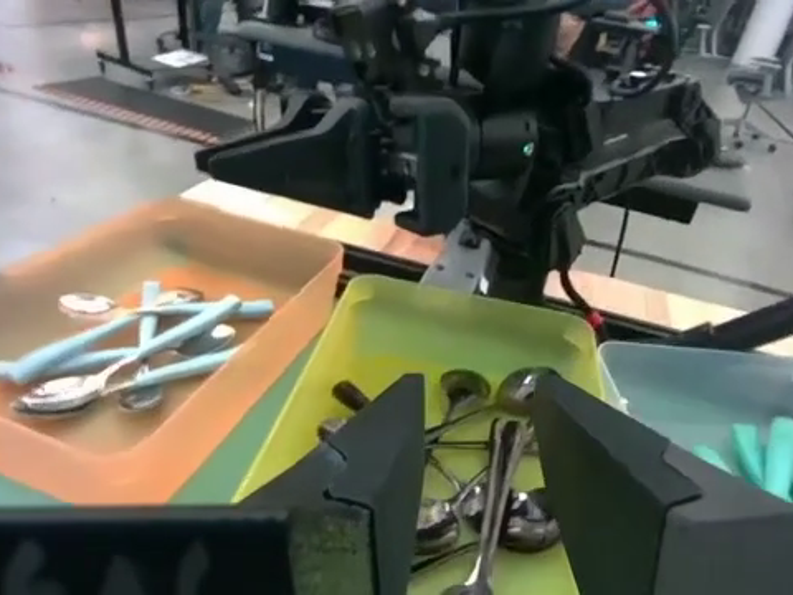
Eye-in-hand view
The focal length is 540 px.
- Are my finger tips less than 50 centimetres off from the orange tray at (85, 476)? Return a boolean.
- True
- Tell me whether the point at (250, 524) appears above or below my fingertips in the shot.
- Below
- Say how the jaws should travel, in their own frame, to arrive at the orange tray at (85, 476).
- Left: 18.3 centimetres, down: 11.5 centimetres and forward: 12.1 centimetres
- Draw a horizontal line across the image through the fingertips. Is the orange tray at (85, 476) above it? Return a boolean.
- False
